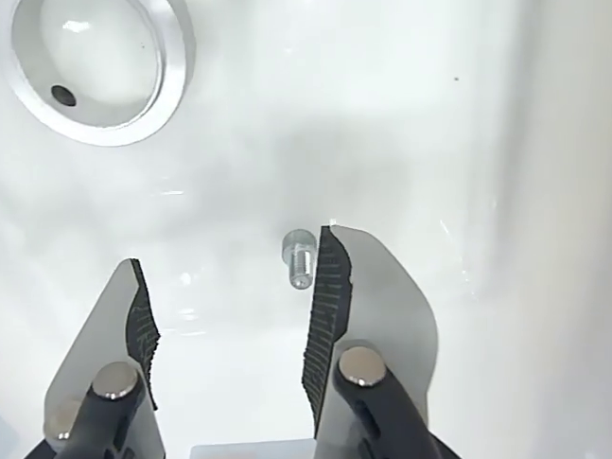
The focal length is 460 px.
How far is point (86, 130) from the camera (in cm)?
12.9
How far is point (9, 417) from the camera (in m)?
0.233
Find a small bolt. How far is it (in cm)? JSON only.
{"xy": [299, 255], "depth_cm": 15.7}
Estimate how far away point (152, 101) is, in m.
0.125
